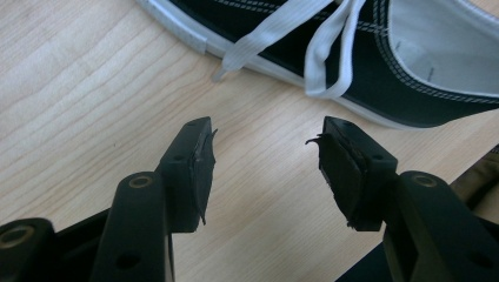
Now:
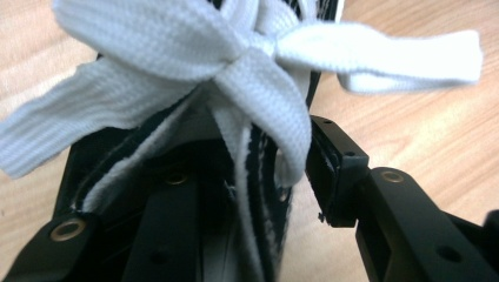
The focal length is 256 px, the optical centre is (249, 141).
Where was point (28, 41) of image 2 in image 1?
[94, 31]
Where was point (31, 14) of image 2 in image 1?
[89, 11]
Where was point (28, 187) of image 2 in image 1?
[124, 128]
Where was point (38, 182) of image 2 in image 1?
[128, 124]
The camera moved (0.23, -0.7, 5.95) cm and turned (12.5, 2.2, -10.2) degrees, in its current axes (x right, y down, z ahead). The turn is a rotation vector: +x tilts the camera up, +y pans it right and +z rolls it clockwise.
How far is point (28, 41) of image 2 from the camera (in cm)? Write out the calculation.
In image 1: (94, 31)
Lens distortion: small
Corrected for the turn = (94, 31) rotated by (-12.5, -2.2, 10.2) degrees = (109, 66)
Disparity in x = 109 - 28 = 81 px
Pixels from centre = 109 - 249 = -140 px
Depth = (focal length × move right - pixels from centre × move ahead) / disparity = (256 × 0.23 - (-140) × 5.95) / 81 = (58.88 - (-833)) / 81 = 891.88 / 81 = 11.0 cm
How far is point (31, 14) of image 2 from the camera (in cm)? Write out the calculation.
In image 1: (89, 11)
Lens distortion: small
Corrected for the turn = (89, 11) rotated by (-12.5, -2.2, 10.2) degrees = (110, 49)
Disparity in x = 110 - 31 = 79 px
Pixels from centre = 110 - 249 = -139 px
Depth = (focal length × move right - pixels from centre × move ahead) / disparity = (256 × 0.23 - (-139) × 5.95) / 79 = (58.88 - (-827.05)) / 79 = 885.93 / 79 = 11.2 cm
